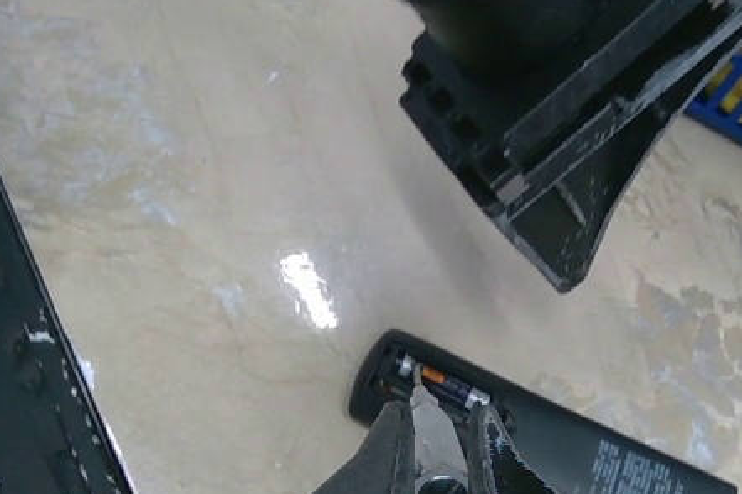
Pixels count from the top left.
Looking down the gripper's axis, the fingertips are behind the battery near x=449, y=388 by 0.089 m.
